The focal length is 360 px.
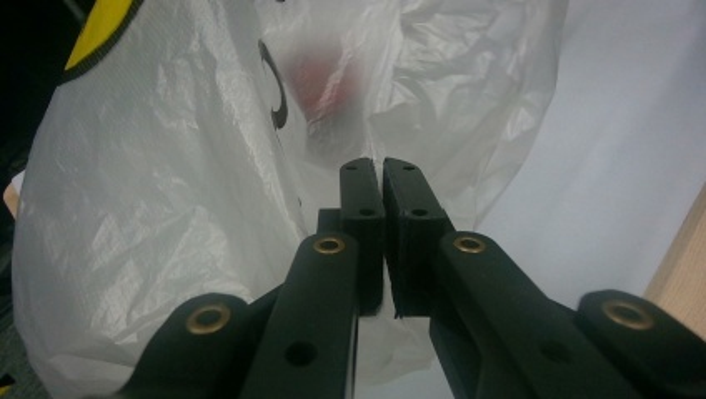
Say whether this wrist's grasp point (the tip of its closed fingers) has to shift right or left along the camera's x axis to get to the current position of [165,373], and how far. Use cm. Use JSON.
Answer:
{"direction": "left", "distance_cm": 3.1}

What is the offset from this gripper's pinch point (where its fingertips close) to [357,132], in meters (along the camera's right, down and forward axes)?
(-0.002, -0.048, 0.175)

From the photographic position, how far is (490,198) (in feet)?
0.84

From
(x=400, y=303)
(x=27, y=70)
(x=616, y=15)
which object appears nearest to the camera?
(x=400, y=303)

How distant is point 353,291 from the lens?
66 mm

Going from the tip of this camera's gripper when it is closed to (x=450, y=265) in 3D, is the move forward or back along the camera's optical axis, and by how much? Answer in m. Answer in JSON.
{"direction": "back", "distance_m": 0.035}

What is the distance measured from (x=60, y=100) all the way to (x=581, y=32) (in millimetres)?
461

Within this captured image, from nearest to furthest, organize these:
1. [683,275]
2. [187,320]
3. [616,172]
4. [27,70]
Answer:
[187,320], [683,275], [616,172], [27,70]

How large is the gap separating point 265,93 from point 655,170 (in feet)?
0.95

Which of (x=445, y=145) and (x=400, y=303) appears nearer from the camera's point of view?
(x=400, y=303)

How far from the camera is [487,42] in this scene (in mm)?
296

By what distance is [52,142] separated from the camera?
0.887ft

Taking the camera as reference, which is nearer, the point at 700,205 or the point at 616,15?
the point at 700,205

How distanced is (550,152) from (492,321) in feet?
0.84

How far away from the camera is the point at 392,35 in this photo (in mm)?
291

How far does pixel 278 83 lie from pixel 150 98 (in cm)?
9.8

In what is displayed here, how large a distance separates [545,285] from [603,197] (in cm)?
8.1

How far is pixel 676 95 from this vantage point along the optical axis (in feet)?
0.93

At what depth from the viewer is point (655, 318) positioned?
59 millimetres

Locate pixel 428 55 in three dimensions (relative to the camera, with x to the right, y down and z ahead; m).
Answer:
(0.061, -0.117, 0.292)

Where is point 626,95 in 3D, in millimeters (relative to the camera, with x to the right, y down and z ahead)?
(223, -85, 292)

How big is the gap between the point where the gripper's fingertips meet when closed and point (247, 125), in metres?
0.19

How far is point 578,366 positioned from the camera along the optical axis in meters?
0.05

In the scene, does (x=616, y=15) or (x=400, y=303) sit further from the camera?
(x=616, y=15)

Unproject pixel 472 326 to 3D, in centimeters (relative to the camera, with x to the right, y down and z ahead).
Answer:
(2.0, 2.2, 6.2)

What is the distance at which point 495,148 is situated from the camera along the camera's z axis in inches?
10.77

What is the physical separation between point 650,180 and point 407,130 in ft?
0.56
